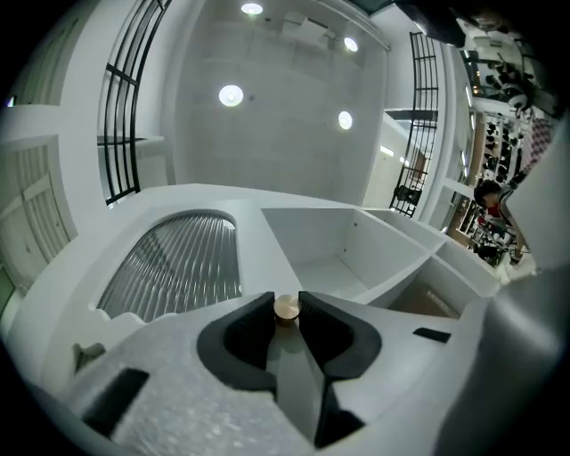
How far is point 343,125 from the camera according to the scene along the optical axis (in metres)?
3.37

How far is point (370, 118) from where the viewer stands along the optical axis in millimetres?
3704

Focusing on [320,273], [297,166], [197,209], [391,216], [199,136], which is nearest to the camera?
[197,209]

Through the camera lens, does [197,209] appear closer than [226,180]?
Yes

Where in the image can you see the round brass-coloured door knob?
[288, 308]

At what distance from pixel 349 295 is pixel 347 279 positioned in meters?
0.08

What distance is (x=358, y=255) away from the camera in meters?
0.50

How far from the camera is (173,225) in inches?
8.49

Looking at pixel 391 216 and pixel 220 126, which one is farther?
pixel 220 126

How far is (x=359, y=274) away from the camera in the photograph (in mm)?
496

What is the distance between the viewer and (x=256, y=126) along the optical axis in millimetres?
3465

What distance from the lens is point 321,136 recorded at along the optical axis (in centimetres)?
409.5

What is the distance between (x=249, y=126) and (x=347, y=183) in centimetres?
414.6

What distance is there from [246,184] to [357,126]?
4.60 meters

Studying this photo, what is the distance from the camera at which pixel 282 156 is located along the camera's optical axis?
4.18 meters

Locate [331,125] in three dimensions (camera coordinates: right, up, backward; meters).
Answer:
(1.638, 3.586, -3.919)

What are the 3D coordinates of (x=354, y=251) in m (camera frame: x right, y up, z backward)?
(0.291, -0.104, -0.526)

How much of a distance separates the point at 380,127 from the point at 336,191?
3157 mm
